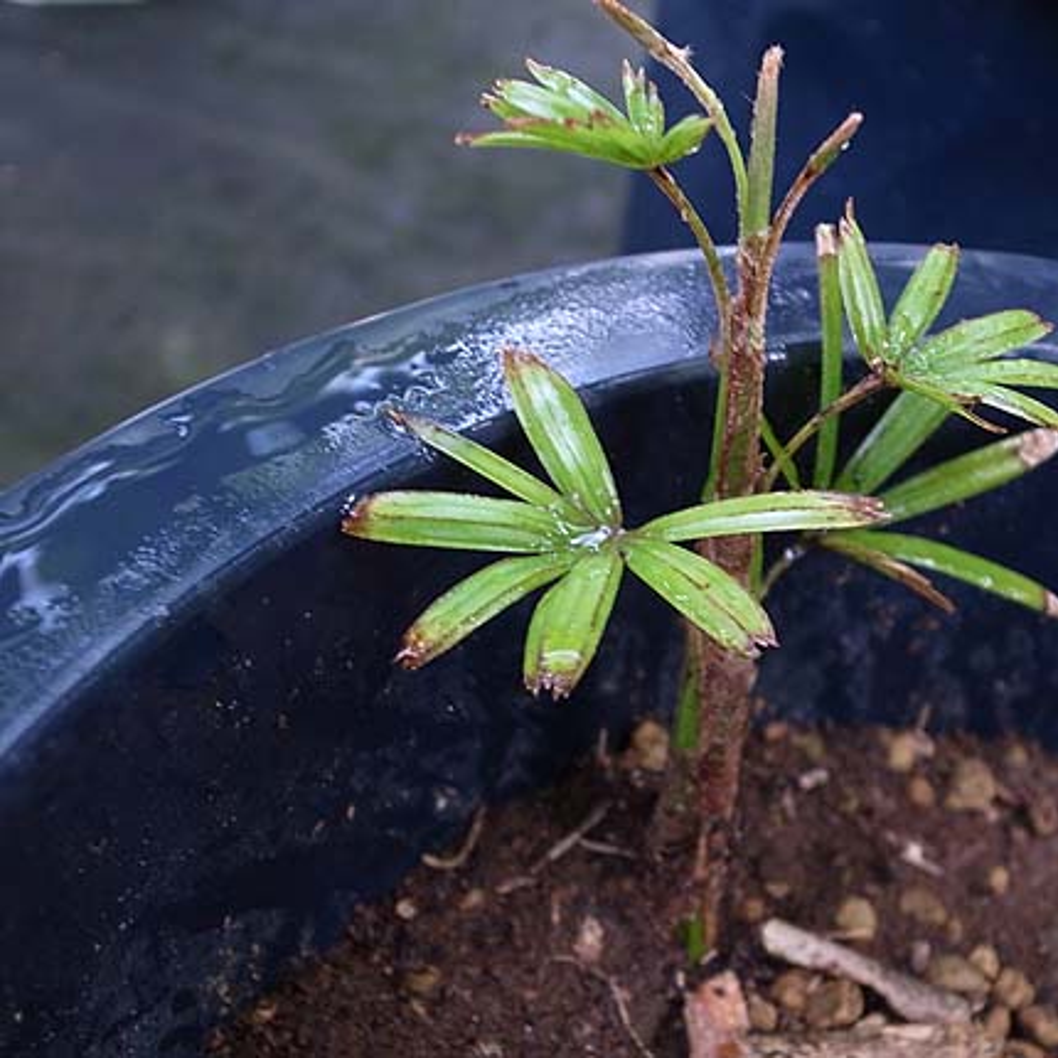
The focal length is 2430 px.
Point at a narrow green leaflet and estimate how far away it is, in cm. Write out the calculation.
Position in the image: (827, 355)
Endpoints: (823, 488), (830, 225)
Size in the image = √((830 - 823)² + (488 - 225)²) = 263 px
Real size ≈ 6.2 cm
Distance = focal length × real size / size in the image = 2430 × 6.2 / 263 = 57.3 cm
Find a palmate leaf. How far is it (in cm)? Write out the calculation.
Position in the image: (586, 121)
Endpoints: (483, 102), (707, 134)
Size in the image = √((707 - 483)² + (134 - 102)²) = 226 px
Real size ≈ 4.5 cm
Distance = focal length × real size / size in the image = 2430 × 4.5 / 226 = 48.4 cm
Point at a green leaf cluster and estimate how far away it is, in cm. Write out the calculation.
Position in the image: (574, 537)
Endpoints: (348, 517), (884, 517)
Size in the image = 884 - 348 = 536 px
Real size ≈ 11.3 cm
Distance = focal length × real size / size in the image = 2430 × 11.3 / 536 = 51.2 cm
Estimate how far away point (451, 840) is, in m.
0.64
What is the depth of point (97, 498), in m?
0.51
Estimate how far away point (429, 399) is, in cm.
55.3
